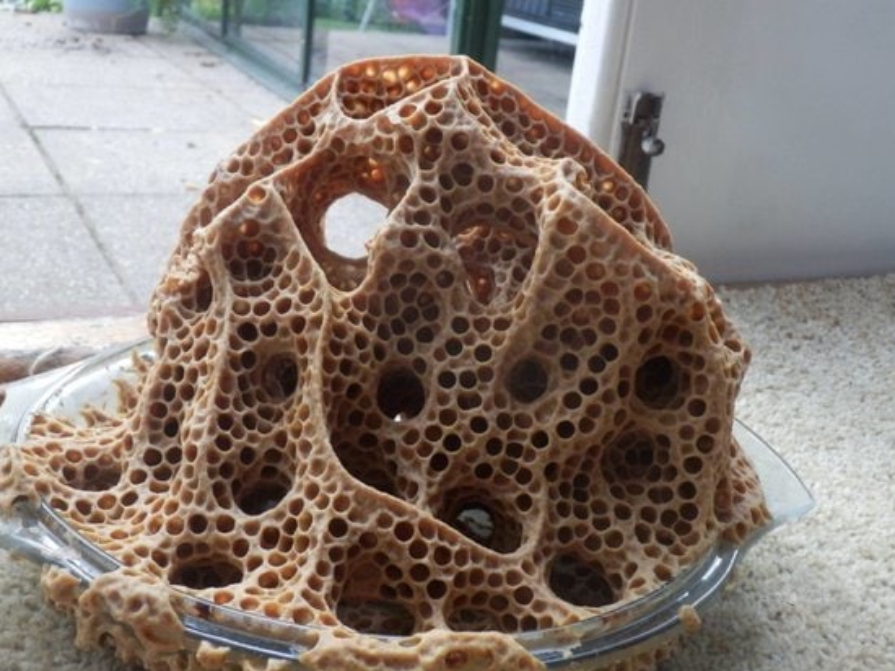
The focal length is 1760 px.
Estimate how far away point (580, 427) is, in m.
0.558
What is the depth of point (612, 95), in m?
0.905
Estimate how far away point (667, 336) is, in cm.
56.3
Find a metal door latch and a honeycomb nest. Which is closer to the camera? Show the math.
Metal door latch: pixel (641, 134), depth ≈ 91.6 cm
Honeycomb nest: pixel (401, 416), depth ≈ 58.6 cm
Comparison: 58.6 < 91.6
Answer: honeycomb nest
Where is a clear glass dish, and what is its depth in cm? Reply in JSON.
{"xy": [254, 634], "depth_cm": 52.0}
